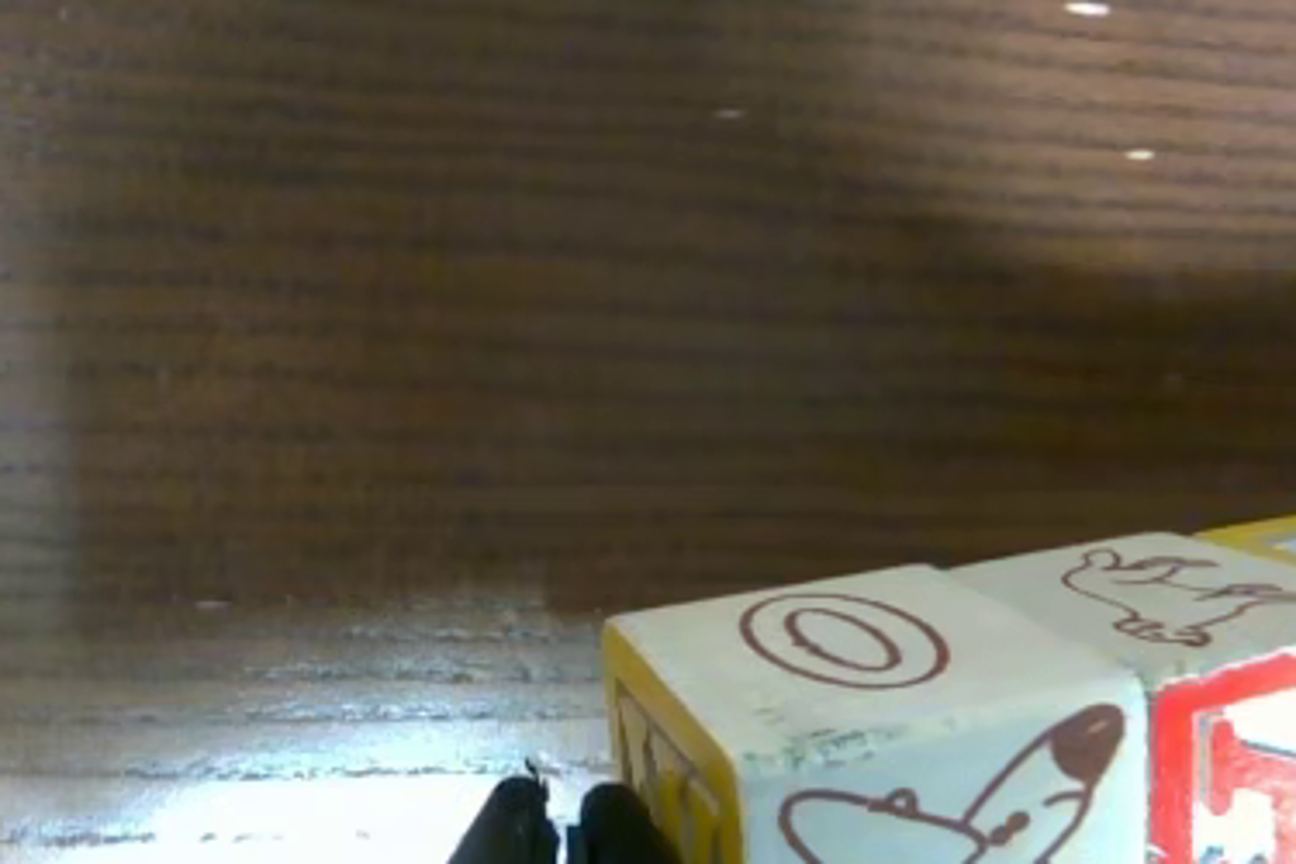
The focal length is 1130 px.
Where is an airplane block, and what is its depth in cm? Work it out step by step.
Location: (883, 748)
Opposite edges: (658, 815), (1145, 815)
Size in the image = 1145 - 658 = 487 px
Actual size ≈ 3.5 cm
Distance = focal length · actual size / size in the image = 1130 · 3.5 / 487 = 8.1 cm
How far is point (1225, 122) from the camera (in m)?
0.132
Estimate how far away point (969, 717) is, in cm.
7.8
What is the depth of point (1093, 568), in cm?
10.4
